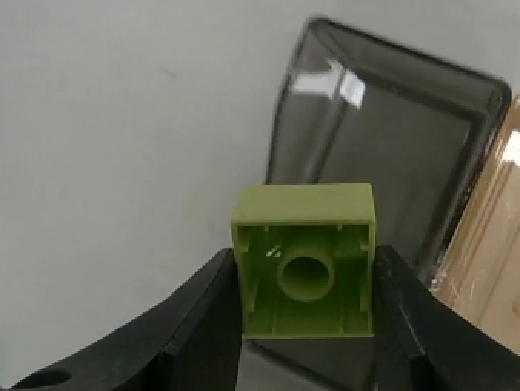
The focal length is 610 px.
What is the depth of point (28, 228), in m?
0.326
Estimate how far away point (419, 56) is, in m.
0.279
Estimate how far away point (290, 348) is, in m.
0.291
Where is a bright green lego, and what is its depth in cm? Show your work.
Location: (302, 237)
Edges: (303, 185), (303, 336)
Apparent size = 336 - 185 = 151 px
Physical size ≈ 3.5 cm
Distance = focal length × physical size / apparent size = 610 × 3.5 / 151 = 14.1 cm
